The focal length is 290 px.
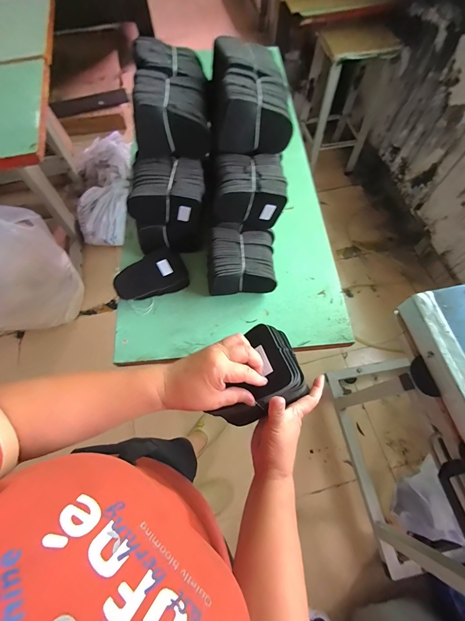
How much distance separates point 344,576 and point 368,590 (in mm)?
83

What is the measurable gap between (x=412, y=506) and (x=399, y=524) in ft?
0.281

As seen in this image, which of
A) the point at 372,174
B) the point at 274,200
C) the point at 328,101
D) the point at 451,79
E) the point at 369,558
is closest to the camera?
the point at 274,200

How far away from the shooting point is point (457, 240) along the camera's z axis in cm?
132.4

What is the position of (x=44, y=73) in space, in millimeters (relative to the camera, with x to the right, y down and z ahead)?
(-688, -865, 1053)

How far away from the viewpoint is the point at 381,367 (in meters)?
1.199

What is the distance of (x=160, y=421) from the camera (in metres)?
1.204

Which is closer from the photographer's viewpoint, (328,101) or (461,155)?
(461,155)

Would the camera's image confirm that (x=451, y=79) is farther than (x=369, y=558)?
Yes

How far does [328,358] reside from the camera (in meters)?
1.378

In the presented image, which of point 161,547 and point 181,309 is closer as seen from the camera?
point 161,547

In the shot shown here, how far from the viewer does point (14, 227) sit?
1.040 m

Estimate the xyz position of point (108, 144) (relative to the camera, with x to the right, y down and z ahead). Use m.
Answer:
(-0.688, -0.922, 1.605)

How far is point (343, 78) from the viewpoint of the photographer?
60.04 inches

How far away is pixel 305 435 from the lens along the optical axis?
121.6 centimetres

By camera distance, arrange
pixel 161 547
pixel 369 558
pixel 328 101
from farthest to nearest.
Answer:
pixel 328 101, pixel 369 558, pixel 161 547

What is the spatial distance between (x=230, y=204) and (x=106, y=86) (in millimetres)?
2229

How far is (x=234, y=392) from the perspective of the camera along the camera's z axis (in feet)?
1.206

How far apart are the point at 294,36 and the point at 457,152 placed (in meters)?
1.354

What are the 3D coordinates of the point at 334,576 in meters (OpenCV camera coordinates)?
(0.366, 0.956, 1.036)

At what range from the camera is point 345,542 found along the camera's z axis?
107.4 centimetres

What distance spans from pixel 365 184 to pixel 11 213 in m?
1.793

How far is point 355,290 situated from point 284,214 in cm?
87.5
